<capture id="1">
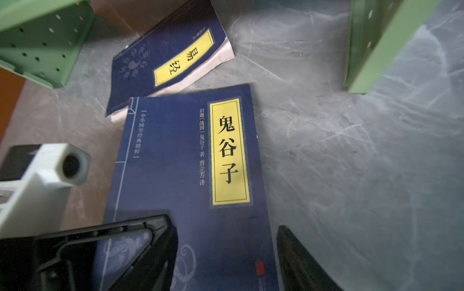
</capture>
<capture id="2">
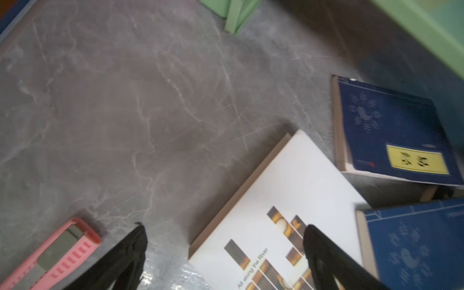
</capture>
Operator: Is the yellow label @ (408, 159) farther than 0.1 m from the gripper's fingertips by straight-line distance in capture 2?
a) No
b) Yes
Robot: b
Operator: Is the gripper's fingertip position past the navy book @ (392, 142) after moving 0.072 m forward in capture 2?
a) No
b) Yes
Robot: a
